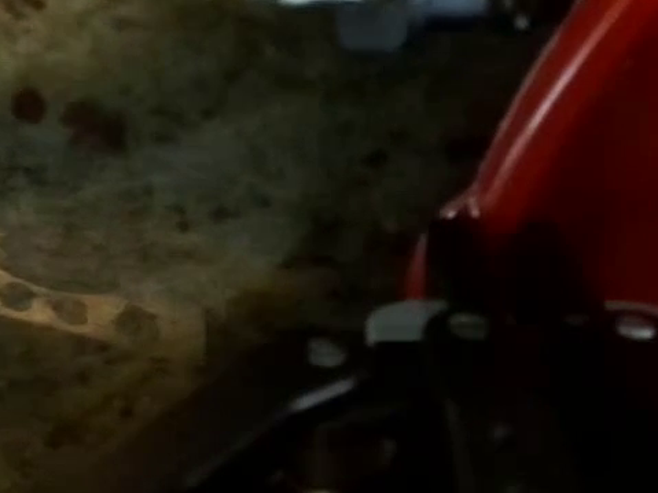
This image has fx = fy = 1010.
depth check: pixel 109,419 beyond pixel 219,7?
Yes

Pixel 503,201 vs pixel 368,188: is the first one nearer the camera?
Yes

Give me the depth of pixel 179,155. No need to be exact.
17 centimeters

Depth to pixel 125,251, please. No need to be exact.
18 centimeters

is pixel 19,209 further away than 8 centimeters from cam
Yes

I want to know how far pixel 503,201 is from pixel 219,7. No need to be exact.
5 centimeters

